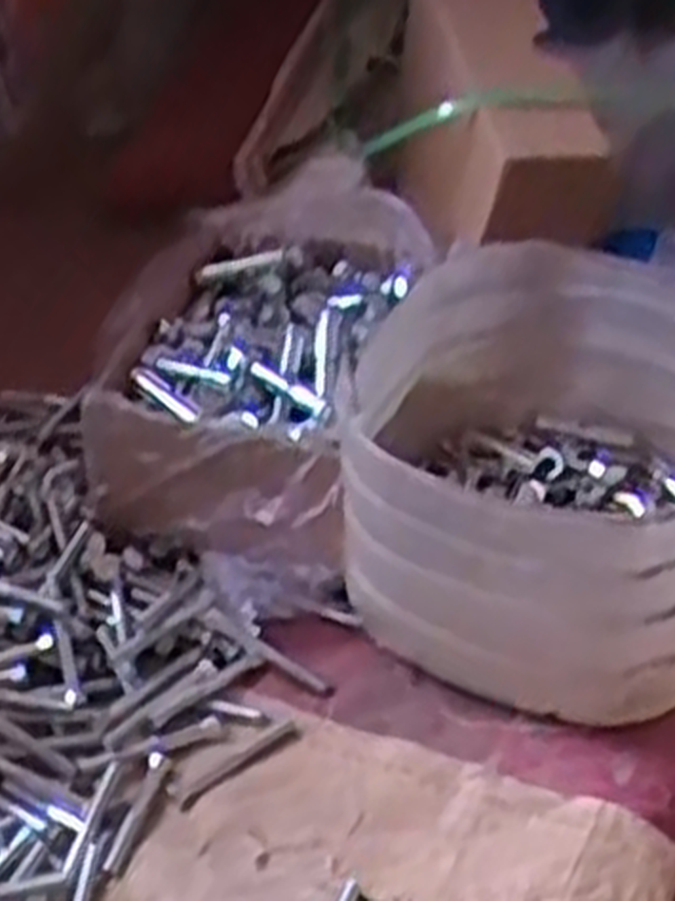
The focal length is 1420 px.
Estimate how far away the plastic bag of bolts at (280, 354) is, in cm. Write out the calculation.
Opposite edges: (352, 154), (216, 592)
Real size ≈ 21.9 cm
Apparent size = √((352 − 216)² + (592 − 154)²) = 459 px
Depth = focal length × real size ÷ apparent size = 1420 × 21.9 ÷ 459 = 67.8 cm
